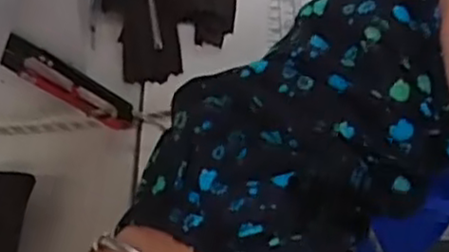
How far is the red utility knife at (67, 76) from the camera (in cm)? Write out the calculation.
Edges: (5, 47), (133, 124)
Physical size across the view ≈ 7.9 cm
Apparent size = √((133 − 5)² + (124 − 47)²) = 149 px
Focal length ≈ 710 px
Depth = focal length × physical size / apparent size = 710 × 7.9 / 149 = 37.6 cm
